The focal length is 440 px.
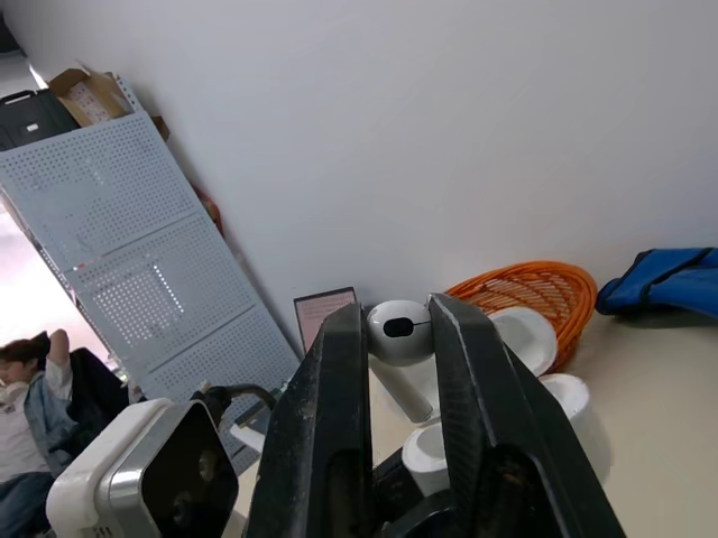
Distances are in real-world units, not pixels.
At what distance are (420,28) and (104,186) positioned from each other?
1.031 m

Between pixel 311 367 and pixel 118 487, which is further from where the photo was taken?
pixel 118 487

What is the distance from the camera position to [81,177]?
121.5 centimetres

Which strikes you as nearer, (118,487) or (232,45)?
(118,487)

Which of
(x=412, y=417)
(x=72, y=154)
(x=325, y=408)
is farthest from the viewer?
(x=72, y=154)

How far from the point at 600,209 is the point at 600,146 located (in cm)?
8.2

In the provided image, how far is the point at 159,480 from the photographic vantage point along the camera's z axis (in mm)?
126

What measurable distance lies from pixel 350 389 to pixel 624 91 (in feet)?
1.838

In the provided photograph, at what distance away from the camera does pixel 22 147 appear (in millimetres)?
1155

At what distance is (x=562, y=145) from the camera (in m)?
0.562

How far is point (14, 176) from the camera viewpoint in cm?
114.2

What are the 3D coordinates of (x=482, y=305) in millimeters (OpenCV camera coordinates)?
(179, 49, 649)

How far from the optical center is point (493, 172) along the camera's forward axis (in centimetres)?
64.9

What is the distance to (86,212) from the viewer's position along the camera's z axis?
1.218 meters

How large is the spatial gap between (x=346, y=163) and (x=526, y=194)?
1.219 feet

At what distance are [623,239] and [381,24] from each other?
0.466 meters

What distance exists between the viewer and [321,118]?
85.0 centimetres

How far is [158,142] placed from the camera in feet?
4.321

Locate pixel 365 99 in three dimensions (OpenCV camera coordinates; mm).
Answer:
(6, -300, 756)

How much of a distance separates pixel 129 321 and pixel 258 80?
79.5cm

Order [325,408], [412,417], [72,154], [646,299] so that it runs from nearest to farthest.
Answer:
[325,408], [412,417], [646,299], [72,154]

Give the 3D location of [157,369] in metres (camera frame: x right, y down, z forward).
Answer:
(-0.610, 0.290, 1.303)

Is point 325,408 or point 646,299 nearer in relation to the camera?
point 325,408
